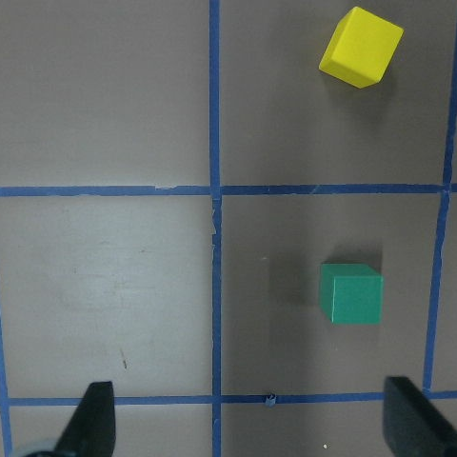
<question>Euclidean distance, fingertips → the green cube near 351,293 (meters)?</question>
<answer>About 0.296 m straight-line.</answer>
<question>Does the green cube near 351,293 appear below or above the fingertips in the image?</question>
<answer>The green cube near 351,293 appears above the fingertips in the image.</answer>
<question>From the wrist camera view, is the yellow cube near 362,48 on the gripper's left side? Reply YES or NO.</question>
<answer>NO</answer>
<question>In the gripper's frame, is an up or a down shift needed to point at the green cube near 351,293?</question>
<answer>Move the gripper down.</answer>
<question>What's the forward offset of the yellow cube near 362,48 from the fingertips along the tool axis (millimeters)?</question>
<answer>I'd say 250 mm.</answer>
